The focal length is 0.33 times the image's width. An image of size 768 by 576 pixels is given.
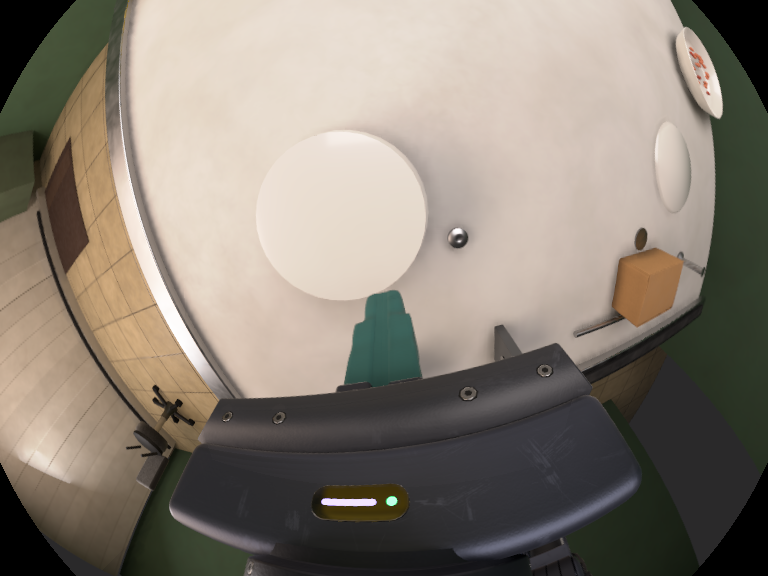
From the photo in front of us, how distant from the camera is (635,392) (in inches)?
82.80

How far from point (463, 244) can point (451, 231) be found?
35mm

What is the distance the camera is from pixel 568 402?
4.2 centimetres

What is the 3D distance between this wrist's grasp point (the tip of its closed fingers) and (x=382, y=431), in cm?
10.4

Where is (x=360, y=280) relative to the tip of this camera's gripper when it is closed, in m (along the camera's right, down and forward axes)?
(-0.035, -0.022, 0.212)

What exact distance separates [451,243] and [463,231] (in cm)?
3.3

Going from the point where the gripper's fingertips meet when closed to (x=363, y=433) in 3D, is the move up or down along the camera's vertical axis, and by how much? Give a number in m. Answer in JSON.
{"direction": "down", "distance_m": 0.022}

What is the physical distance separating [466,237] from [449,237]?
0.03 m

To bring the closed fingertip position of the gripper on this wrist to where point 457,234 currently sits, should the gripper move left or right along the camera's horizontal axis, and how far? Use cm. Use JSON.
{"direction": "right", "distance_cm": 13.6}

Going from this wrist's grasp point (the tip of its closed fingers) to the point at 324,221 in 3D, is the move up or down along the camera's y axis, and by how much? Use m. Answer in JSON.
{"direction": "up", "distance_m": 0.101}

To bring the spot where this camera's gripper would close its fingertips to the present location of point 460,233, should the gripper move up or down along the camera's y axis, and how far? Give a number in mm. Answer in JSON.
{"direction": "up", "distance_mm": 113}

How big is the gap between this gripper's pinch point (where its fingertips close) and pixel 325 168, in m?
0.23

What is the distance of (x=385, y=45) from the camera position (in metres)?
0.32

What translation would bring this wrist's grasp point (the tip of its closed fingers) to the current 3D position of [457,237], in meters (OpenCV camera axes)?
(0.137, -0.106, 0.306)

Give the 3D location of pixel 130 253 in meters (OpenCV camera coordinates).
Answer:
(-2.070, -0.282, 1.322)

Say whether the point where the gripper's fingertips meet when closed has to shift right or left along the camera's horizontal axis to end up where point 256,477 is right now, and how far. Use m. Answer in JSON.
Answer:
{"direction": "left", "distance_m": 0.031}

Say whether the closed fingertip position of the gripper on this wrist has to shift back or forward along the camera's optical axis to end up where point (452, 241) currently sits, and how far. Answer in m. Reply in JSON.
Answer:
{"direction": "forward", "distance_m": 0.311}

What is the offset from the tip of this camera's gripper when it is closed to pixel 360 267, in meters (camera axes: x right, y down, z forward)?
(-0.035, -0.040, 0.204)

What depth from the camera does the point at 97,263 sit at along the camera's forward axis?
1.34 m

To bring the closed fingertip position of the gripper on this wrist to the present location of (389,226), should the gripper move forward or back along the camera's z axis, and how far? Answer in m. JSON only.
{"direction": "forward", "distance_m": 0.179}
